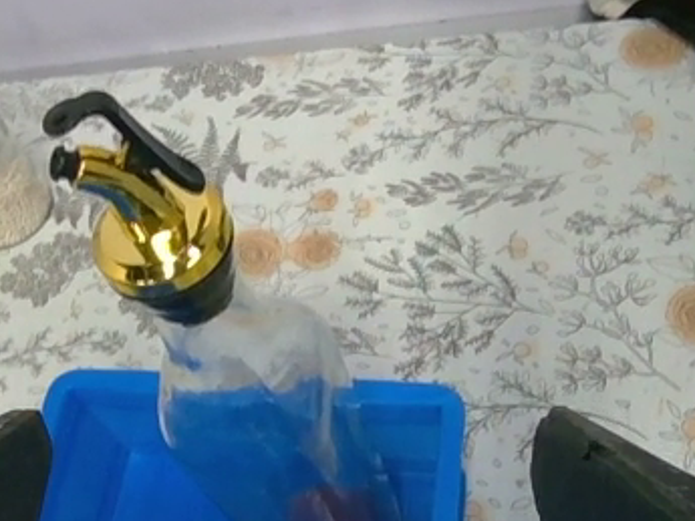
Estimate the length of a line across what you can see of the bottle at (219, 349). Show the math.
True size ≈ 4.8 cm
Endpoints: (161, 375), (311, 311)
Size in pixels = √((311 − 161)² + (375 − 311)²) = 163 px
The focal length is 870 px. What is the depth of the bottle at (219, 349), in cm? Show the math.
Distance = focal length × true size ÷ size in pixels = 870 × 4.8 ÷ 163 = 25.6 cm
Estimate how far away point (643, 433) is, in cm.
43.1
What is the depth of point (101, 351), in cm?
53.3
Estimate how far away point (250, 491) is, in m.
0.286
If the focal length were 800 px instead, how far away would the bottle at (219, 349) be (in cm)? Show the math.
Distance = focal length × true size ÷ size in pixels = 800 × 4.8 ÷ 163 = 23.6 cm
